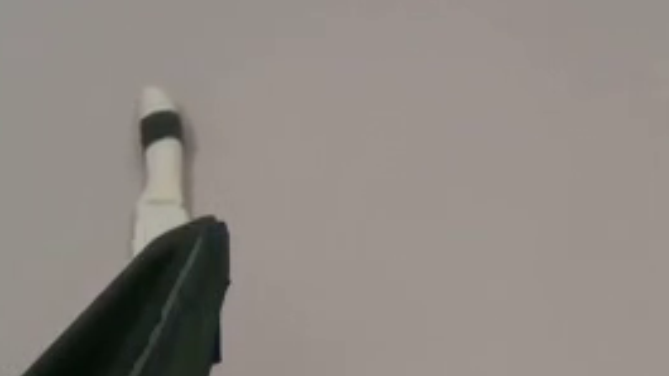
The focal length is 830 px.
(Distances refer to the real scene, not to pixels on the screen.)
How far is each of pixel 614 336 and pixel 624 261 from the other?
0.044 meters

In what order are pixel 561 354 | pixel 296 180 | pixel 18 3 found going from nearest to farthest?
1. pixel 561 354
2. pixel 296 180
3. pixel 18 3

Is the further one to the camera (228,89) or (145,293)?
(228,89)

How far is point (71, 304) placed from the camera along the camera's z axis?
1.310ft

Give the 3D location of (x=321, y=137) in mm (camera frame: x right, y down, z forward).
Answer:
(-5, -27, 461)

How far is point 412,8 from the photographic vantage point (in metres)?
0.540

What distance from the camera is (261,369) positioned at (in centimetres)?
35.8

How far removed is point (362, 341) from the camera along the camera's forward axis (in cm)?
36.0

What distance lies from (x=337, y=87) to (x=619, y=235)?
0.191 m

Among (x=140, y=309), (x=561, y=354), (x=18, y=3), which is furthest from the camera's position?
(x=18, y=3)

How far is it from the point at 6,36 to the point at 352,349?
34.6 cm

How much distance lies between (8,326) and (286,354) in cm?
12.9

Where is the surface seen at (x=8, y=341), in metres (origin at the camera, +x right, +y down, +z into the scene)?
(-0.141, 0.069, 0.388)

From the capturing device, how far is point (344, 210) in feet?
1.372

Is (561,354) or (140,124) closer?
(561,354)

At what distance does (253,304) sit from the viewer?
1.261ft

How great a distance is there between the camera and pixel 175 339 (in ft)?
0.340

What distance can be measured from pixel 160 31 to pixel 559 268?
12.26 inches

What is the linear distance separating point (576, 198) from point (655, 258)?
0.053m

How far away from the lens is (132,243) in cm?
42.2

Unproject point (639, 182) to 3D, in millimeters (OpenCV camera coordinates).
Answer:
(155, -3, 401)

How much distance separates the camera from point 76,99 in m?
0.514

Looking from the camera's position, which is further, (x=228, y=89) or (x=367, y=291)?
(x=228, y=89)
